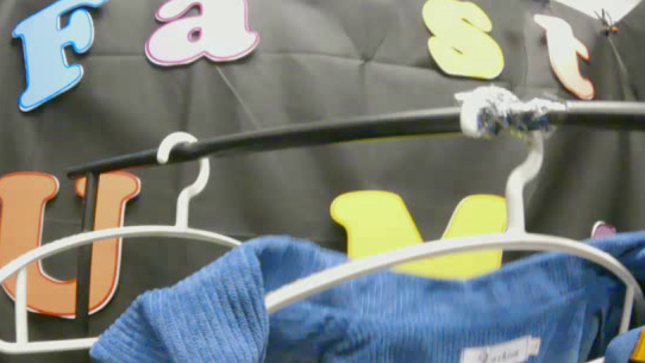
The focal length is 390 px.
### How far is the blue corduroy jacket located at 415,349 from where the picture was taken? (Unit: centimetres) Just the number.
16.9

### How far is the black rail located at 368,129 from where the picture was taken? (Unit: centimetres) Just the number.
22.4

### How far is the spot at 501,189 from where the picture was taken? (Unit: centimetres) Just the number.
61.4

